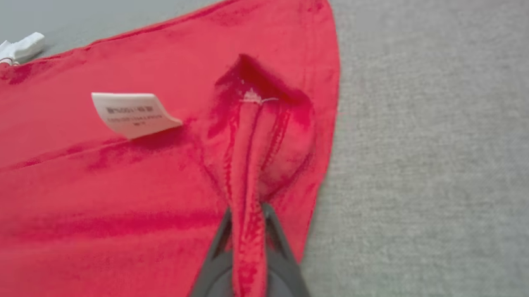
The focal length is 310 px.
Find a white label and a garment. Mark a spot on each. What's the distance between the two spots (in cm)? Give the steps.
White label: pixel (132, 114), depth ≈ 14.0 cm
Garment: pixel (39, 211), depth ≈ 14.5 cm
Gap in the image plane ≈ 6.5 cm
Depth gap = 14.5 - 14.0 = 0.5 cm
Straight-line distance = sqrt(gap in the image plane^2 + depth gap^2) = sqrt(6.5^2 + 0.5^2) = 6.5 cm
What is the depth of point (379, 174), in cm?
11.4
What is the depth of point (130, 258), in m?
0.121
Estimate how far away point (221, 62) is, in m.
0.174
